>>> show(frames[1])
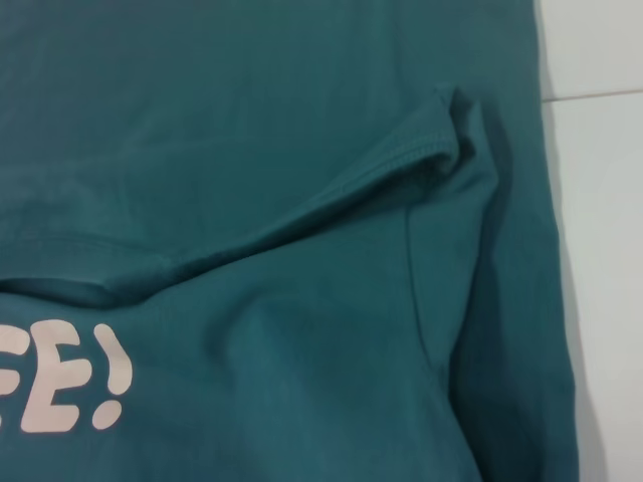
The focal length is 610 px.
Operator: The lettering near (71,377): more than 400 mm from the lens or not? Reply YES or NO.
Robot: NO.
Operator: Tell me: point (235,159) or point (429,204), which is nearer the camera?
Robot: point (429,204)
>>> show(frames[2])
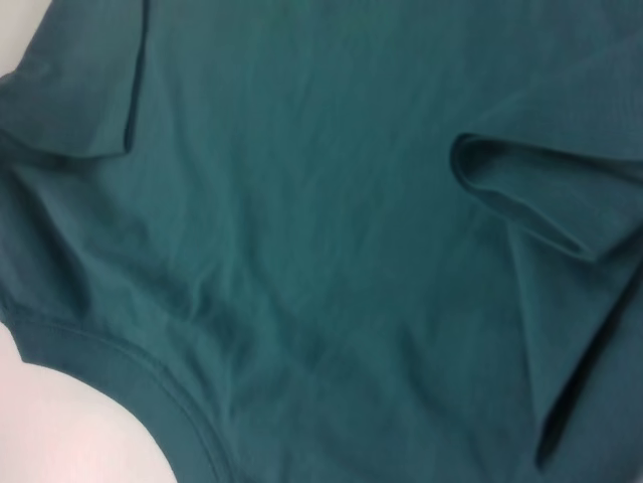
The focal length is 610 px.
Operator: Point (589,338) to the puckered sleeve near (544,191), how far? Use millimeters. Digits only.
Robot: 55
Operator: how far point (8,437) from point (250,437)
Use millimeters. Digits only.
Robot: 190
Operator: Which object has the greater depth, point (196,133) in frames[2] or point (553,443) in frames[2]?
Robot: point (196,133) in frames[2]
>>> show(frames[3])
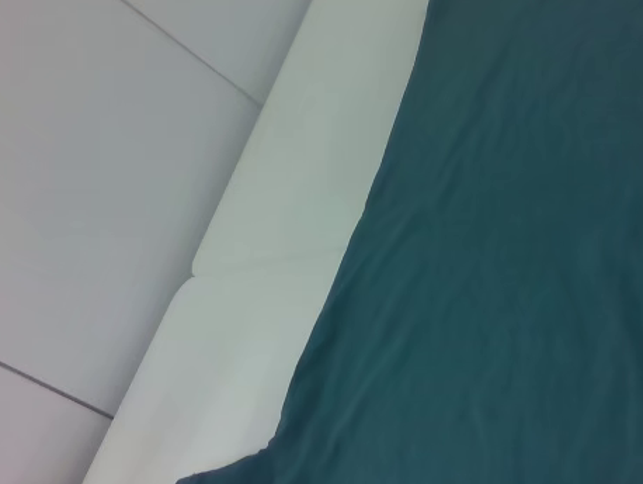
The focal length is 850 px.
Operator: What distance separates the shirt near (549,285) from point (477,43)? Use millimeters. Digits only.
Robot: 267
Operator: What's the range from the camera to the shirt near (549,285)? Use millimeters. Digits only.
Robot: 461
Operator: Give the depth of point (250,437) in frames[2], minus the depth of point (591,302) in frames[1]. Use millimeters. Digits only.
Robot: 37
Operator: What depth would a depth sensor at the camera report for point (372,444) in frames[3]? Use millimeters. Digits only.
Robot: 505
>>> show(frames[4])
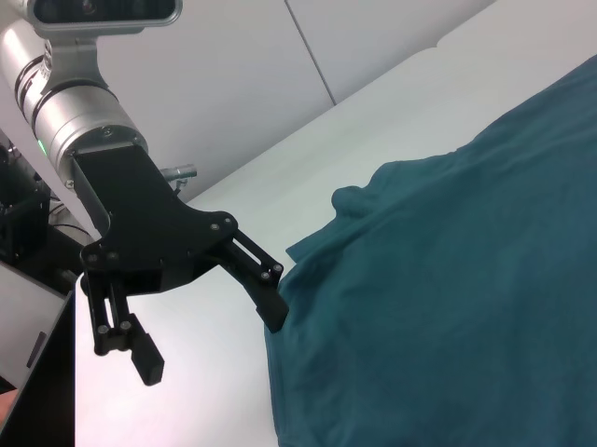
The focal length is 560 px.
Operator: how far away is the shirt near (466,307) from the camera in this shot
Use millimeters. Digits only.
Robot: 386
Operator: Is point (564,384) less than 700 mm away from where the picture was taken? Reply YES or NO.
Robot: YES.
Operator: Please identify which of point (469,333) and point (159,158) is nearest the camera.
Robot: point (469,333)
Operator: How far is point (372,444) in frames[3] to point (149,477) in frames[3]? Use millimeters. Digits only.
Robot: 287
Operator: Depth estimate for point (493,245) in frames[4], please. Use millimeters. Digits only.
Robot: 421
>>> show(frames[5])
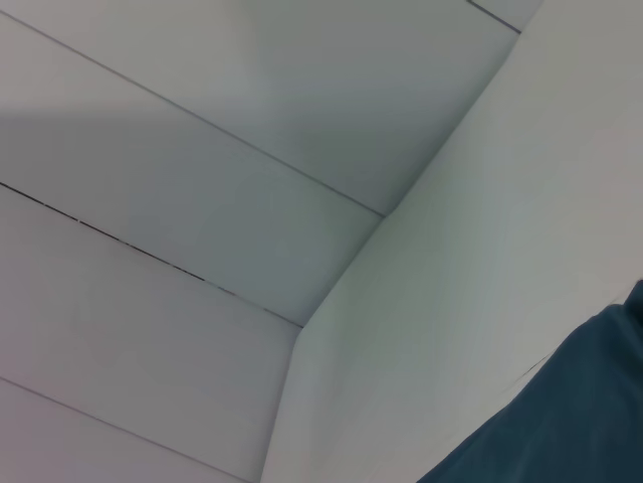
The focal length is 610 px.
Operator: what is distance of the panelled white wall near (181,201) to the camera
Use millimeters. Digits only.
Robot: 1216
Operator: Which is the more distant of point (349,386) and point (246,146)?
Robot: point (246,146)
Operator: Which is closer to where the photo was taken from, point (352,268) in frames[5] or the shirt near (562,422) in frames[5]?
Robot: shirt near (562,422) in frames[5]
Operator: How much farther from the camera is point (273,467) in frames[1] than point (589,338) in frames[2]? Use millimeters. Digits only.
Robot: 32
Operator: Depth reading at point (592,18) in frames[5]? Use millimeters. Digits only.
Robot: 713
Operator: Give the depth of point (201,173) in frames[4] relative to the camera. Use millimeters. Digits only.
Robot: 825
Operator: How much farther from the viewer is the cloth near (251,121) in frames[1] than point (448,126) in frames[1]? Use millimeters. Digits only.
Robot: 79
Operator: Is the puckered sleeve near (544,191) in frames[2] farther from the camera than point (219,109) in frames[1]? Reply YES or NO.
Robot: NO.
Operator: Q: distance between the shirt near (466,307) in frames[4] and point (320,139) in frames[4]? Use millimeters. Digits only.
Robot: 418
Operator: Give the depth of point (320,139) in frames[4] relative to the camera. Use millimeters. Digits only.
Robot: 756
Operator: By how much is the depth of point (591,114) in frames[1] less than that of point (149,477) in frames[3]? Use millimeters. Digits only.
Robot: 439
